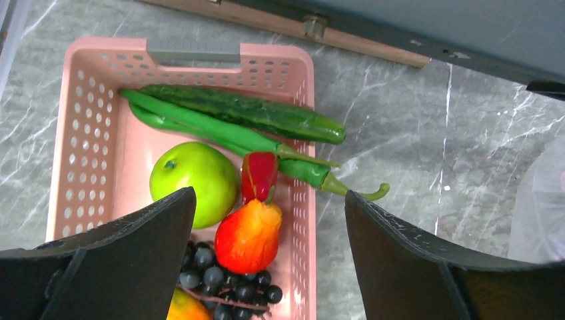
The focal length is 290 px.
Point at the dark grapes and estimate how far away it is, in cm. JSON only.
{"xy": [220, 276], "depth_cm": 26.0}
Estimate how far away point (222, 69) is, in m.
0.28
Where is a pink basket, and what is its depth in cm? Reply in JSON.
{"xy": [69, 153], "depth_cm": 23.6}
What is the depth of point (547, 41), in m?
0.11
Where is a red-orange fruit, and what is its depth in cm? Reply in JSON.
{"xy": [248, 235], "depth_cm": 24.1}
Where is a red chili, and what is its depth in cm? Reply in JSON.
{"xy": [260, 175], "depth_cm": 21.8}
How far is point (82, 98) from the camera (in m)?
0.25
